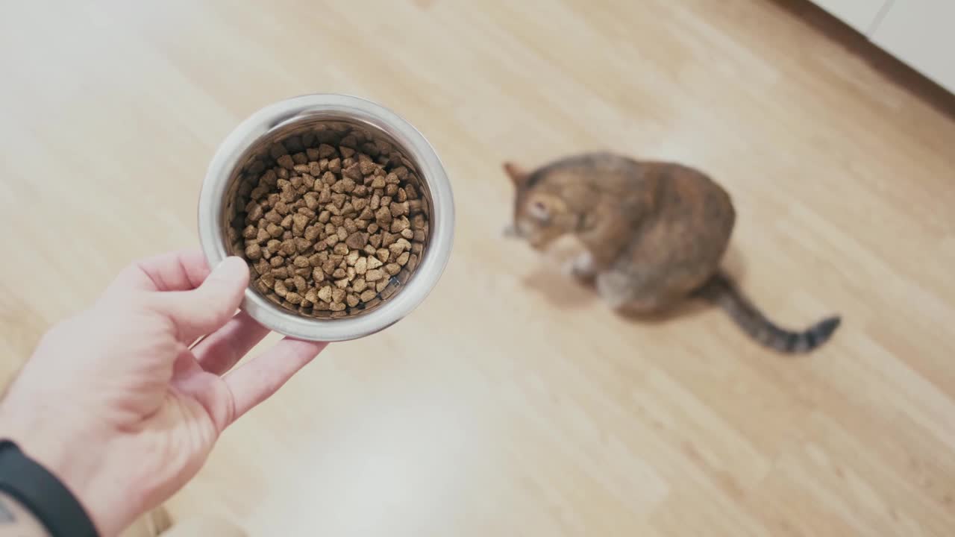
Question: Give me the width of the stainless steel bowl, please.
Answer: Around 0.140 m across.

